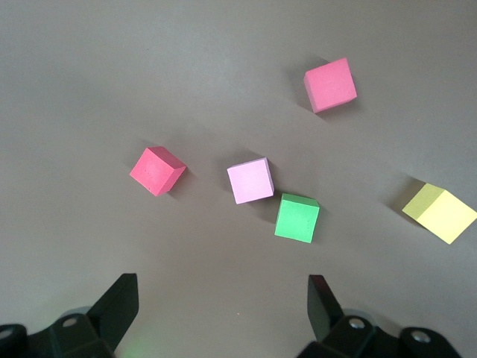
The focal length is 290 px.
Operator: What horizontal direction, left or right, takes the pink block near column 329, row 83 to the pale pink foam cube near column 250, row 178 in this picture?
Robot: left
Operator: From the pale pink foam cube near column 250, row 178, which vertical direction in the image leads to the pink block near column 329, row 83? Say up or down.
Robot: up
